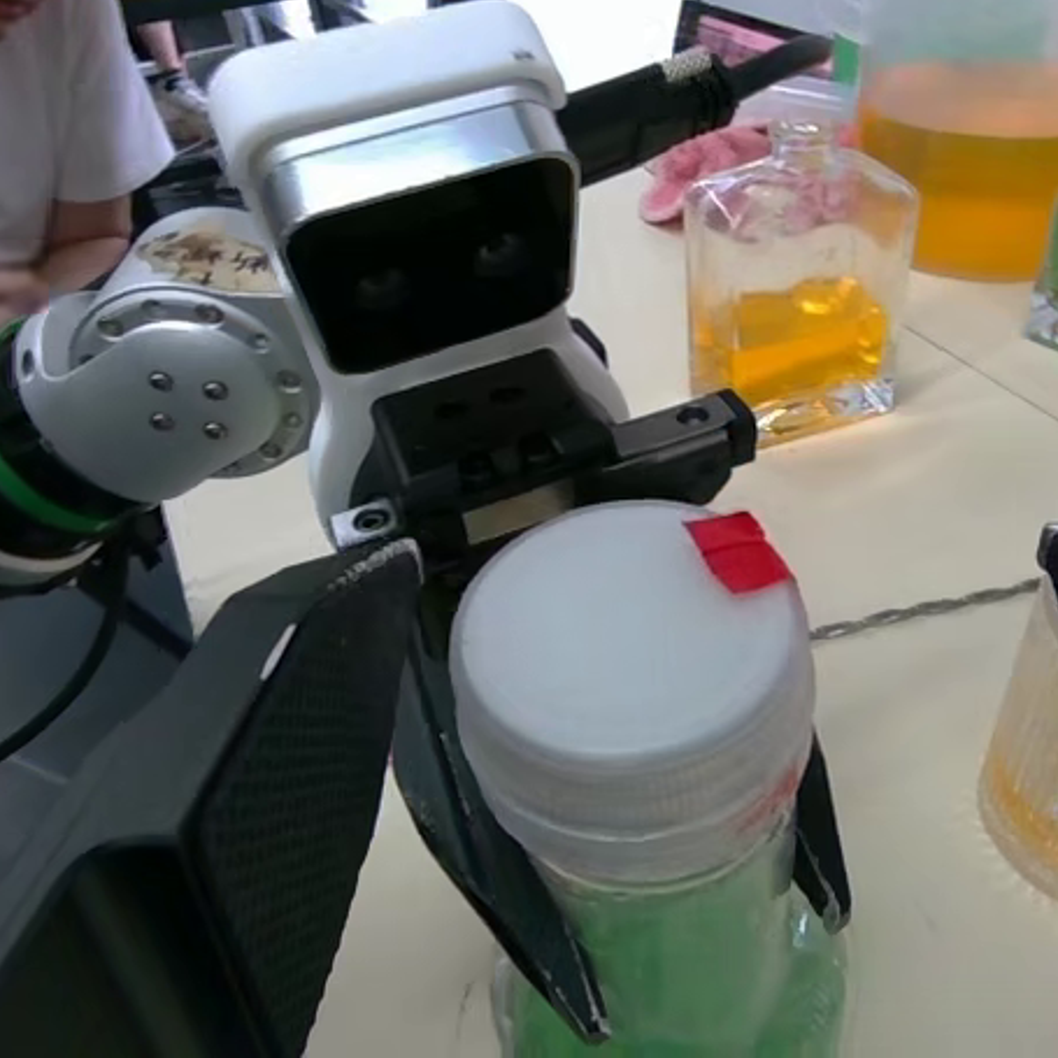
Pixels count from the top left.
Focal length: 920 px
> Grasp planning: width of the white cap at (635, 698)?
Approximately 3.9 cm.
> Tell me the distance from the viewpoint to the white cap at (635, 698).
It's 9.6 cm away.
